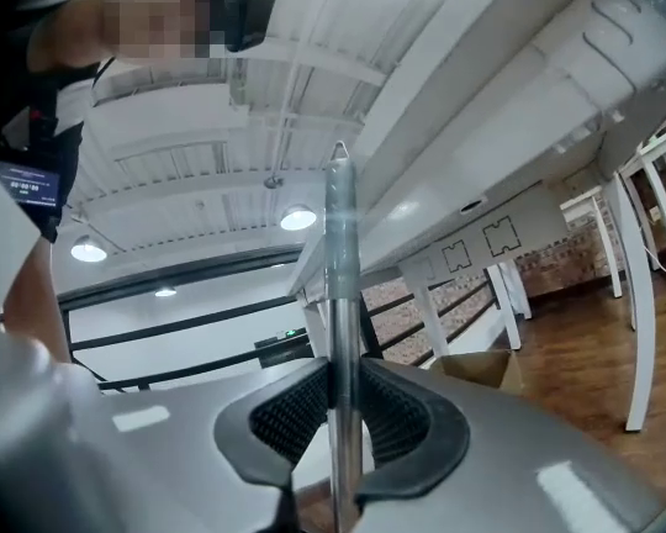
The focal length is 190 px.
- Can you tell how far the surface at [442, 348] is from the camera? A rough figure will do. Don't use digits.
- Sixty-six centimetres
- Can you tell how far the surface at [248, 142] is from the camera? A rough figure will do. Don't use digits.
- Two hundred eight centimetres
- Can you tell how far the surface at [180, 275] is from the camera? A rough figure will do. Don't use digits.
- Sixty centimetres
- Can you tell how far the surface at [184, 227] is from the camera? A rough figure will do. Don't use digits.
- Three hundred seventeen centimetres
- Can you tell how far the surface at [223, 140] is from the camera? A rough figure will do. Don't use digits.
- One hundred sixty-three centimetres
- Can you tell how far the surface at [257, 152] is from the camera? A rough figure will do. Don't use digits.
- Two hundred twenty-nine centimetres
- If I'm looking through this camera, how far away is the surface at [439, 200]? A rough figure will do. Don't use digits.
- Ten centimetres
